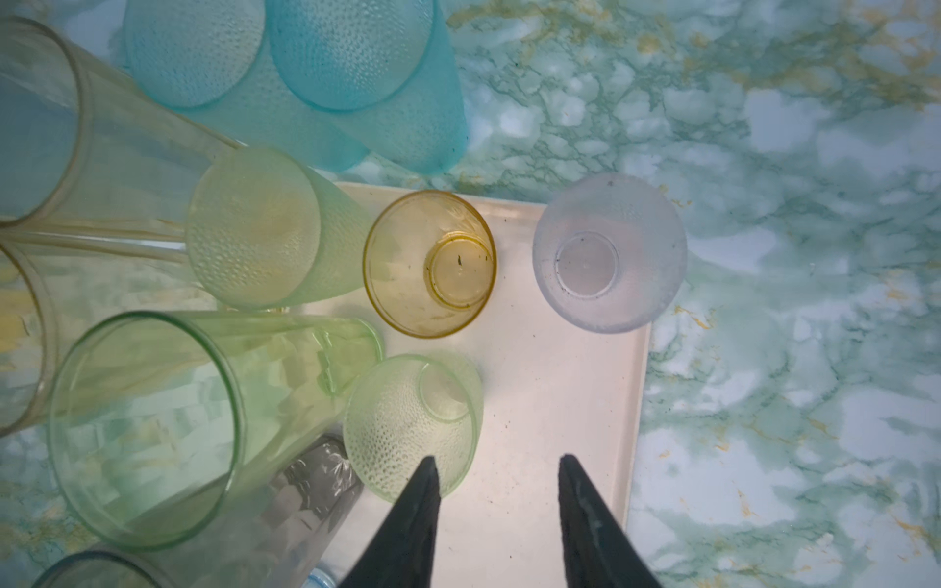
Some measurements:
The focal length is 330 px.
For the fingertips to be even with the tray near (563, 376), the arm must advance 12 cm.
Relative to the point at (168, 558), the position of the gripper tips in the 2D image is higher.
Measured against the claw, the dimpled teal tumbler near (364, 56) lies left.
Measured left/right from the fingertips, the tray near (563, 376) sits 5 cm right.
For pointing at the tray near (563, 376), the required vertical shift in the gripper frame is down.
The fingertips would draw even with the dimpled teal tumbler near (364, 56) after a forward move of 11 cm.
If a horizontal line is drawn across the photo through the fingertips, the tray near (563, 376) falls above it.
